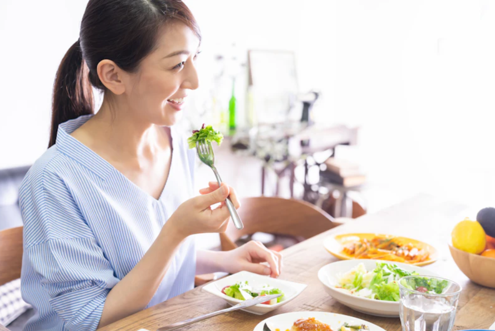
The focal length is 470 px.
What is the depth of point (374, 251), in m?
1.341
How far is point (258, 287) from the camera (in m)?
1.041
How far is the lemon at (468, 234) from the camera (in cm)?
112.4
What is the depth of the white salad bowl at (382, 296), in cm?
99.0
